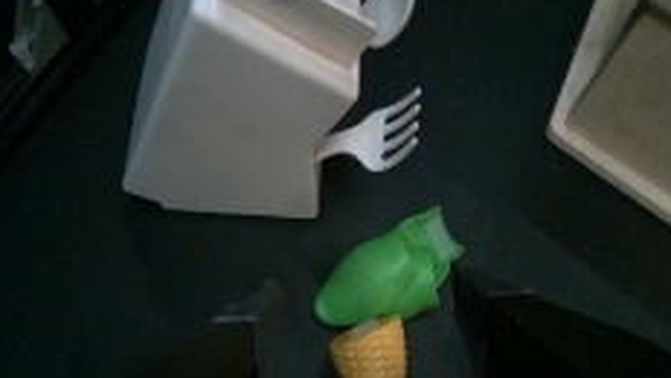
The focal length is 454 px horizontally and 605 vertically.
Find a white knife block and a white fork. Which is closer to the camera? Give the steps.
White knife block: at (233, 36), depth ~ 14.9 cm
White fork: at (382, 129), depth ~ 20.0 cm
Comparison: 14.9 < 20.0
Closer to the camera: white knife block
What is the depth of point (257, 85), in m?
0.168
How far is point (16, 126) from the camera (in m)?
0.269
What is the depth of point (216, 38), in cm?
15.0
